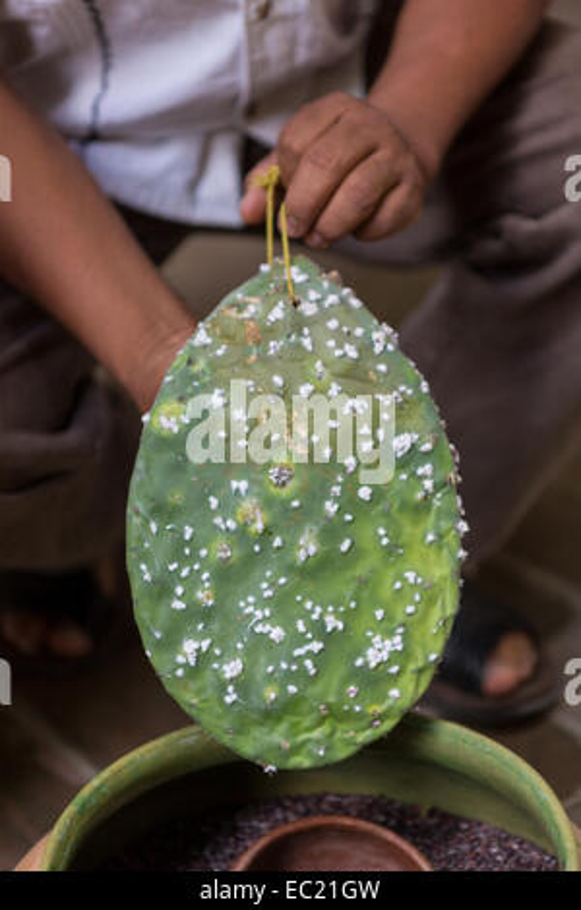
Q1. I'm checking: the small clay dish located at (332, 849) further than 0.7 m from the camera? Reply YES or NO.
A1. YES

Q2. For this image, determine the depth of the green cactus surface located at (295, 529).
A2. approx. 103.3 cm

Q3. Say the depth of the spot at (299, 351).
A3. approx. 103.9 cm

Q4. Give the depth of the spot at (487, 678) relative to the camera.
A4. approx. 163.0 cm

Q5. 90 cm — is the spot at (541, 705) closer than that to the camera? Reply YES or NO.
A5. NO

